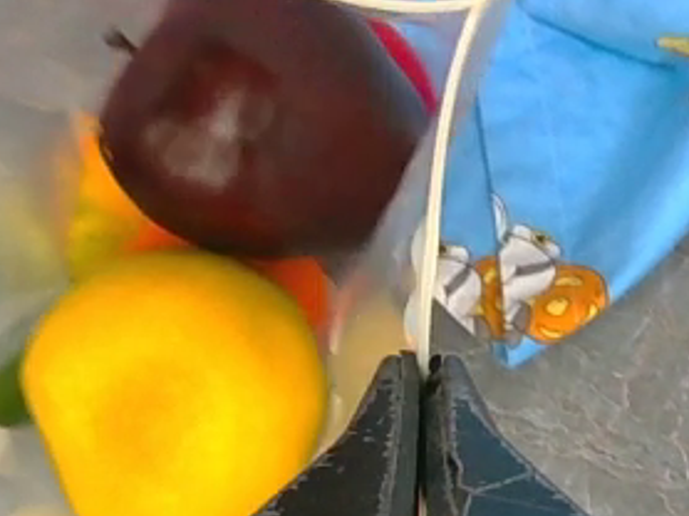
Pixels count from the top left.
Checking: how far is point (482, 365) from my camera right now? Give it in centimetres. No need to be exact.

36 centimetres

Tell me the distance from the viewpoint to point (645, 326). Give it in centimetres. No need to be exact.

36 centimetres

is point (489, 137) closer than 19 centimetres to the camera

No

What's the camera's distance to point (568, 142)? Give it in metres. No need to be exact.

0.37 metres

